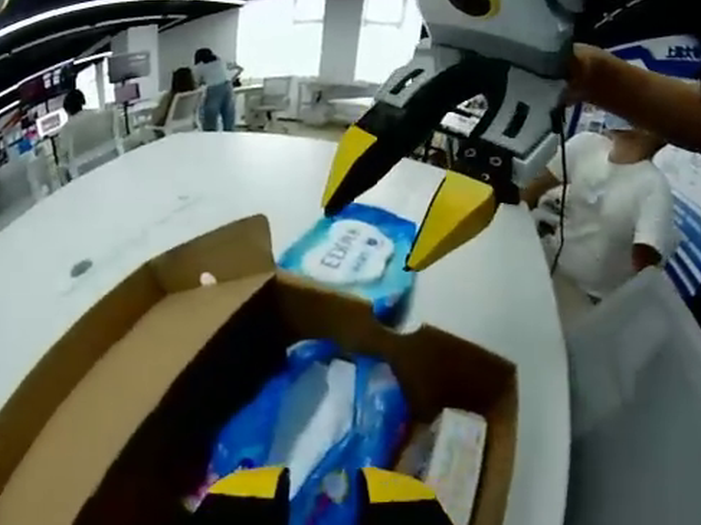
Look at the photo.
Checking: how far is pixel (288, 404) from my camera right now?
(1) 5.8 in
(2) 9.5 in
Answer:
(1)
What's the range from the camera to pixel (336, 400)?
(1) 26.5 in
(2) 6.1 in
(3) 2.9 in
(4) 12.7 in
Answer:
(2)
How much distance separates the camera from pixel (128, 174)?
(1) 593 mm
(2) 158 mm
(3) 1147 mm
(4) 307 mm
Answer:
(1)
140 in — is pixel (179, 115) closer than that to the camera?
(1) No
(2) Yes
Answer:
(2)
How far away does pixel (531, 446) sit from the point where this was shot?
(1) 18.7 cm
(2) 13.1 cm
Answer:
(1)
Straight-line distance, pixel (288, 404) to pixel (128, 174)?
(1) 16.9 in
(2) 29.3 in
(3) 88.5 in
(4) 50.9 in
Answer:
(2)
